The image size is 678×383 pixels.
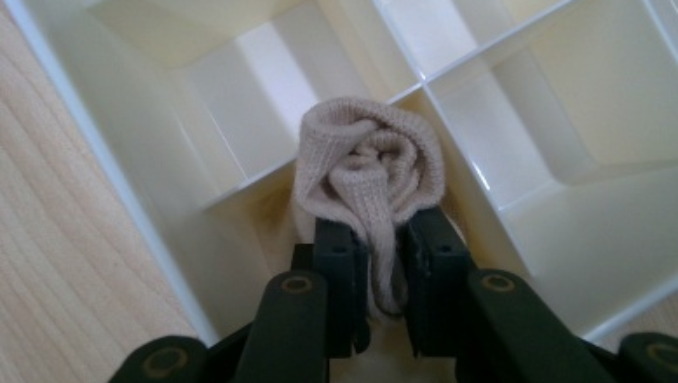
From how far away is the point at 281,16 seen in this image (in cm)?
14.3

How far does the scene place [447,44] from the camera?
145 millimetres

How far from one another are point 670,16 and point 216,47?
17.7cm

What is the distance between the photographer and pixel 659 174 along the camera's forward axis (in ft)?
0.383

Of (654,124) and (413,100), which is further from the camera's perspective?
(654,124)

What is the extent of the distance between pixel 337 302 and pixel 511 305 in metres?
0.031

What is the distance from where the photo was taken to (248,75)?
142 millimetres

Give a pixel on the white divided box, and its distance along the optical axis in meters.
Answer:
(530, 215), 0.146 meters

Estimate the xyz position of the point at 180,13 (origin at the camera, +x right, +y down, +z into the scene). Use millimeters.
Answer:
(-48, -54, 116)

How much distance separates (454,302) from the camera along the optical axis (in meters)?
0.073

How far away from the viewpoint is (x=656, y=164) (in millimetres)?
122

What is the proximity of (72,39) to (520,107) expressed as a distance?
143mm

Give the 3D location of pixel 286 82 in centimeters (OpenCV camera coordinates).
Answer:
(-2.0, -4.1, 14.3)

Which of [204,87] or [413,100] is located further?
[204,87]

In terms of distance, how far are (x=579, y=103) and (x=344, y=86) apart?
8.7cm

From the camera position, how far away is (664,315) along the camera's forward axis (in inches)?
5.73

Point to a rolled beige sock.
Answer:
[370,162]

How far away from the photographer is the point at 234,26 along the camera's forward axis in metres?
0.136

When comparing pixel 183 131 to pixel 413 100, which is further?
pixel 183 131
